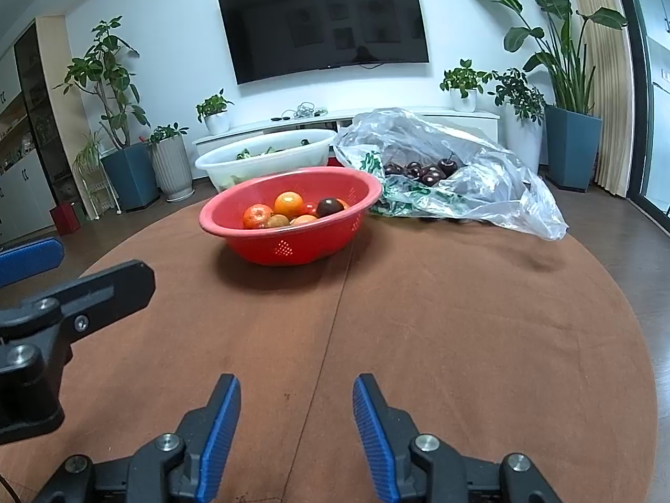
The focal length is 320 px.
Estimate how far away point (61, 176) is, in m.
2.371
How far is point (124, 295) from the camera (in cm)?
10.1
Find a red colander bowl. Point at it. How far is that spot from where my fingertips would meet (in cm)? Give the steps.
Where the fingertips would meet: pixel (298, 388), depth ≈ 12.9 cm
Red colander bowl: pixel (295, 245), depth ≈ 27.6 cm
Forward = object depth - fingertip depth = 27.6 - 12.9 = 14.7 cm
Right of the fingertips ≈ -0.1 cm
Down from the fingertips ≈ -8.3 cm
Straight-line distance = √(forward² + right² + down²) = √(14.7² + (-0.1)² + (-8.3)²) = 16.9 cm
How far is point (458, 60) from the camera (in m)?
1.497
